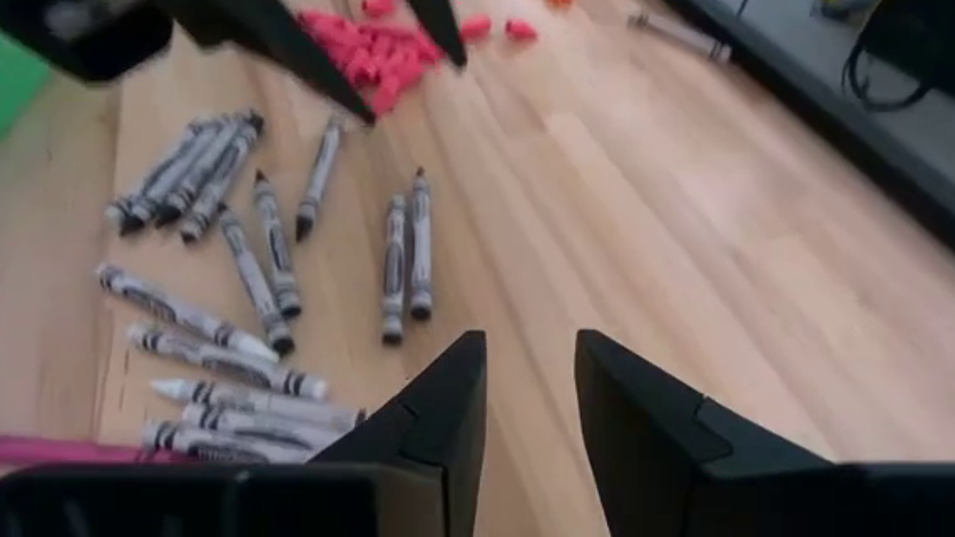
Placing cropped thumbnails of the silvery-grey crayon near (129,286) and the grey crayon near (285,288) side by side in their original left-to-right order, which would be at the left end, the grey crayon near (285,288) or the silvery-grey crayon near (129,286)?
[A] the silvery-grey crayon
[B] the grey crayon
A

Which side edge, left or right, could the silvery-grey crayon near (129,286) reach with the shorter sideways trip?
[A] right
[B] left
B

With the camera turning leftward, would whatever is at the centre of the current view leave the shot later or earlier than the grey crayon near (285,288)?
[A] earlier
[B] later
A

